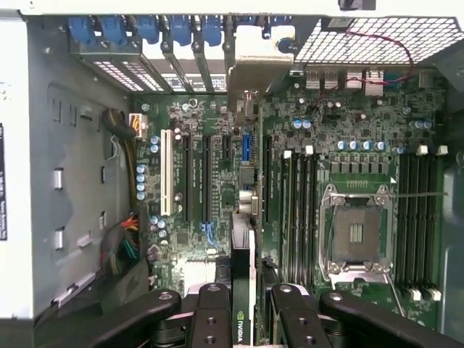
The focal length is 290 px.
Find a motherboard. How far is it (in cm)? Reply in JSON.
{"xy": [345, 163], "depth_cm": 29.1}
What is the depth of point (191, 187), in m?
0.296
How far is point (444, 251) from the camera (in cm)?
29.5
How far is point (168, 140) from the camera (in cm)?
28.4
